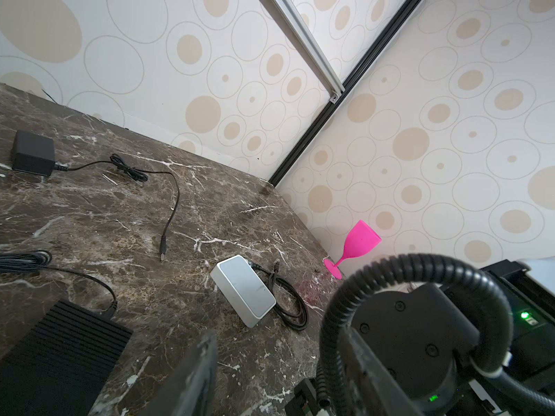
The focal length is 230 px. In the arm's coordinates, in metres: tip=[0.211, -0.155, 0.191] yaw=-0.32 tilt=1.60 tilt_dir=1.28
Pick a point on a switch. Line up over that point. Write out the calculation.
Switch: at (244, 289)
Spot straight below the gripper: below the picture
Error right in the picture ≈ 0.073 m
Error up in the picture ≈ 0.218 m
Picture right, in the arm's axes = (cos(yaw), sin(yaw)) = (cos(-0.32), sin(-0.32)) = (0.949, -0.315)
Picture up, in the arm's axes = (-sin(yaw), cos(yaw)) = (0.315, 0.949)
Move = error right × picture right + error up × picture up = 0.073 × (0.949, -0.315) + 0.218 × (0.315, 0.949) = (0.138, 0.184) m
Target = tip + move = (0.211, -0.155) + (0.138, 0.184) = (0.349, 0.029) m
Length of the move = √(0.138² + 0.184²) = 0.230 m
Already lined up (within 0.02 m)? 0.230 ≥ 0.02, so no
